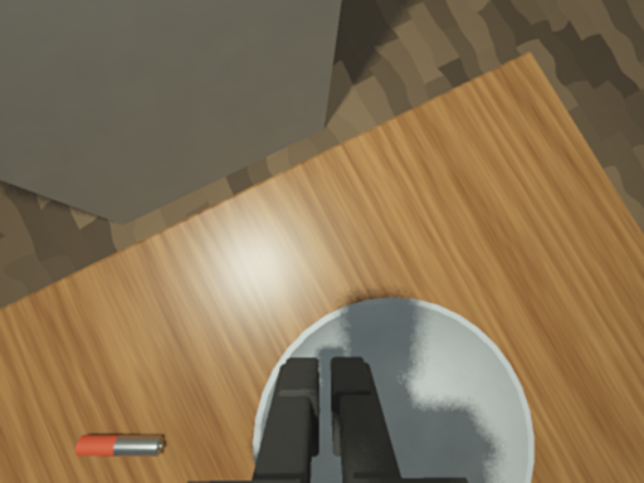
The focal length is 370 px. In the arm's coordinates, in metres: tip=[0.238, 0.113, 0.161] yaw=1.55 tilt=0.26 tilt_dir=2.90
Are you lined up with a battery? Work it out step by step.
Battery: pixel (120, 445)
Going straight down, the gripper lands at: (315, 345)
Gap right in the image ≈ -0.109 m
Gap up in the image ≈ -0.053 m
Image right, in the arm's axes = (cos(yaw), sin(yaw)) = (cos(1.55), sin(1.55)) = (0.021, 1.000)
Image up, in the arm's axes = (-sin(yaw), cos(yaw)) = (-1.000, 0.021)
Move = gap right × image right + gap up × image up = -0.109 × (0.021, 1.000) + (-0.053) × (-1.000, 0.021) = (0.051, -0.110) m
Target = tip + move = (0.238, 0.113) + (0.051, -0.110) = (0.289, 0.003) m
Length of the move = √(0.051² + (-0.110)²) = 0.121 m
Lined up (within 0.02 m)? 0.121 ≥ 0.02, so no
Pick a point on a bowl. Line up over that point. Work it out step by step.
Bowl: pixel (421, 391)
Going straight down, the gripper lands at: (315, 345)
Gap right in the image ≈ 0.064 m
Gap up in the image ≈ -0.031 m
Image right, in the arm's axes = (cos(yaw), sin(yaw)) = (cos(1.55), sin(1.55)) = (0.021, 1.000)
Image up, in the arm's axes = (-sin(yaw), cos(yaw)) = (-1.000, 0.021)
Move = gap right × image right + gap up × image up = 0.064 × (0.021, 1.000) + (-0.031) × (-1.000, 0.021) = (0.032, 0.063) m
Target = tip + move = (0.238, 0.113) + (0.032, 0.063) = (0.270, 0.176) m
Length of the move = √(0.032² + 0.063²) = 0.071 m
Already lined up (within 0.02 m)? 0.071 ≥ 0.02, so no
